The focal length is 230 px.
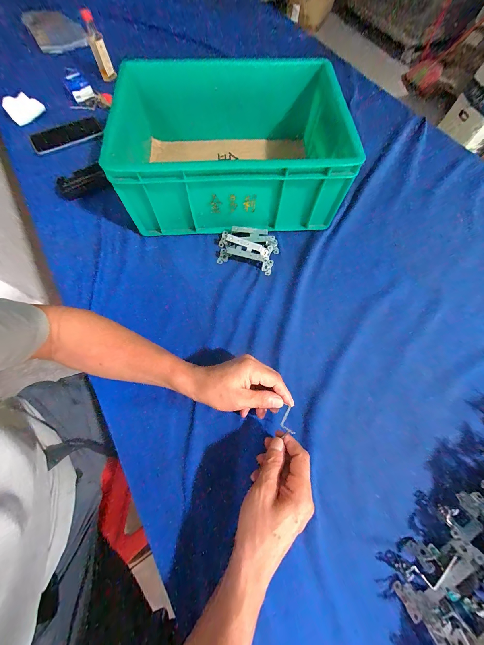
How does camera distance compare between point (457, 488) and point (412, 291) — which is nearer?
point (457, 488)

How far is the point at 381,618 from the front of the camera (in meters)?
0.27

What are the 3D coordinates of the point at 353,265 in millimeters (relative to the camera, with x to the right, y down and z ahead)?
(219, -111, 450)

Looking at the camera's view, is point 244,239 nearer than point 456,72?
Yes

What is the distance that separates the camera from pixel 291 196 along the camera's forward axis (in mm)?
402

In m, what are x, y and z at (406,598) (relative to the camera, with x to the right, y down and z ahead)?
(0.192, 0.322, 0.268)

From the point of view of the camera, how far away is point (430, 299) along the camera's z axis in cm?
41.9

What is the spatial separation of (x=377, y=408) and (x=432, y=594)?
0.657ft

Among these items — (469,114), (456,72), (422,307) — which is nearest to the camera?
(422,307)

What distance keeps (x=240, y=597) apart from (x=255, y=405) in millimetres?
172

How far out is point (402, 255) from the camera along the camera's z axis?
17.95 inches

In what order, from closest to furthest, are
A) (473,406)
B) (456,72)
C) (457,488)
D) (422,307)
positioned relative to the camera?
(457,488)
(473,406)
(422,307)
(456,72)

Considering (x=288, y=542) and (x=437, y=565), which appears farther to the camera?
(x=437, y=565)

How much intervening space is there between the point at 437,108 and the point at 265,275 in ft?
8.51

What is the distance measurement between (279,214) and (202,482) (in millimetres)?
466

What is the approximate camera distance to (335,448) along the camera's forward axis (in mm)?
335

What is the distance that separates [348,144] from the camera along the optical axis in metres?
0.37

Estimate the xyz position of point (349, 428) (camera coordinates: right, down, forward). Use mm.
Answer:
(162, 159, 346)

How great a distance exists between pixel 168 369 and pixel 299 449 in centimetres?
19.5

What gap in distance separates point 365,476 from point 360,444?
0.04 m

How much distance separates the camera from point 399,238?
469 mm

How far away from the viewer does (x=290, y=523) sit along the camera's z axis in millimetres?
232

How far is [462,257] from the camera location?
1.481 feet
